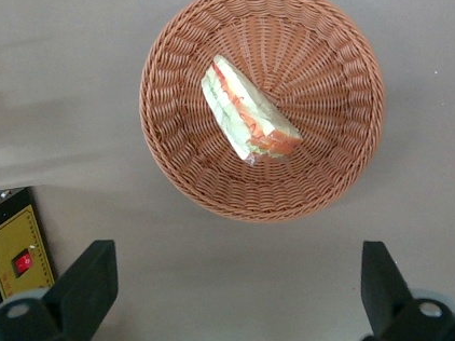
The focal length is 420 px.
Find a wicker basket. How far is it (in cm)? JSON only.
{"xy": [179, 174], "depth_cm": 52.3}
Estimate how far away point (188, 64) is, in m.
0.54
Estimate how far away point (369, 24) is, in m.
0.53
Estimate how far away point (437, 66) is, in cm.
54.0
